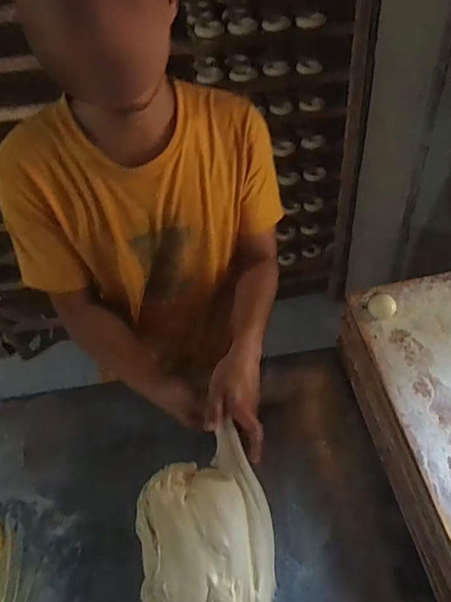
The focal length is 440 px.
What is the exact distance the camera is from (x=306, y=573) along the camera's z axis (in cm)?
58.5

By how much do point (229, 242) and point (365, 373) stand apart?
13.01 inches

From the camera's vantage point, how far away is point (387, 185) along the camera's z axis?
5.844 feet

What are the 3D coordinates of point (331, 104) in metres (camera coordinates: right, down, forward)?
(0.363, -0.661, 1.452)

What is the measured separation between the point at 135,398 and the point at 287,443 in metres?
0.29

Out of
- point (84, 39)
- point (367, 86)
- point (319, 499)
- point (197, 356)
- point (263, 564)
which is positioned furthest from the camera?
point (367, 86)

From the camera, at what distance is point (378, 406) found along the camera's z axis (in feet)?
2.16

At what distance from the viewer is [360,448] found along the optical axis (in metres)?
0.69

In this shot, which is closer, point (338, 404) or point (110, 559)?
point (110, 559)

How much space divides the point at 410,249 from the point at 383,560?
952 mm

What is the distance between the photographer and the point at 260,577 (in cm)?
57.3

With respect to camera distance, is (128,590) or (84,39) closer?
(84,39)

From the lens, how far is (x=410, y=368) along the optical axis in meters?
0.64

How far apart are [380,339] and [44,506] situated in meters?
0.59

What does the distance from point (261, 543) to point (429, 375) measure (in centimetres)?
34.7

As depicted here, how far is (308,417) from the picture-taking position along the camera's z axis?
0.74m

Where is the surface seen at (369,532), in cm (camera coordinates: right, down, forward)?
(21.4, 34.0, 60.9)

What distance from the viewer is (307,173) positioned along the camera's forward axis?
1628 millimetres

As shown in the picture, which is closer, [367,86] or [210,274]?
[210,274]

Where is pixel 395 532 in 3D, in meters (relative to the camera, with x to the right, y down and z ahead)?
(0.249, 0.336, 0.599)

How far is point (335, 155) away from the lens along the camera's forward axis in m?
1.58

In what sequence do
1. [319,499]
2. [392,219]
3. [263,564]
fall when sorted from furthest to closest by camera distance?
[392,219] > [319,499] > [263,564]

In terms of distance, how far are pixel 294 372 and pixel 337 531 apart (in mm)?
277
